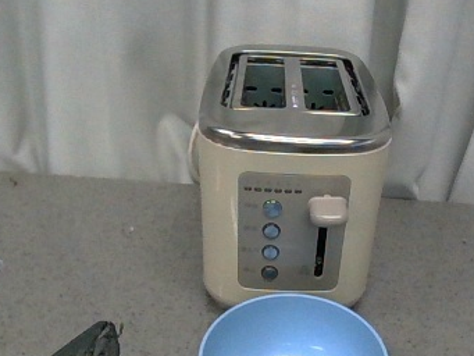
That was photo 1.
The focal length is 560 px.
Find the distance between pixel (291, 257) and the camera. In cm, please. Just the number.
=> 44.2
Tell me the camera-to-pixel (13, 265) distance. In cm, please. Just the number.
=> 57.2
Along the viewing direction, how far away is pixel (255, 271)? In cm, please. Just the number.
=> 45.1
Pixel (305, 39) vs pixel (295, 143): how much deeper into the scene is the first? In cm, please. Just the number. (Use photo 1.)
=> 21.6
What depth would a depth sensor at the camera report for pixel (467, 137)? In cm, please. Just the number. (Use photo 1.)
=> 65.4
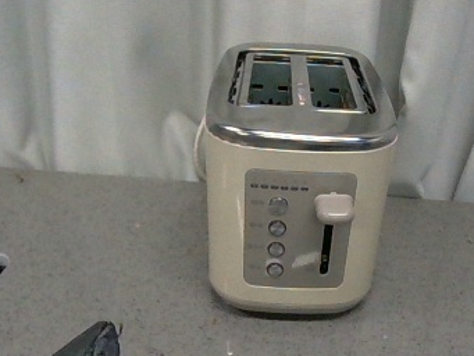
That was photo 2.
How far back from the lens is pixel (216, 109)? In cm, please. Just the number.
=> 43.4
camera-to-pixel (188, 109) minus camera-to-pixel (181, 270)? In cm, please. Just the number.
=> 14.1
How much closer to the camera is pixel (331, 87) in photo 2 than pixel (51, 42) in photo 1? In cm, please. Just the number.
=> 13.2
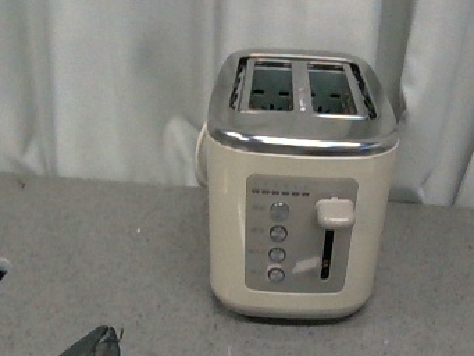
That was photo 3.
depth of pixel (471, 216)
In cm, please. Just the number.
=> 67.3
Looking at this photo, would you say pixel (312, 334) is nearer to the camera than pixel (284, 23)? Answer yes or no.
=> Yes
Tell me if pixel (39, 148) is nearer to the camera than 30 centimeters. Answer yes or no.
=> No
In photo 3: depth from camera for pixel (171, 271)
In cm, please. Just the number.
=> 55.8
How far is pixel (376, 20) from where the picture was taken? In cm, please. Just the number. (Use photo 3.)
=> 58.5
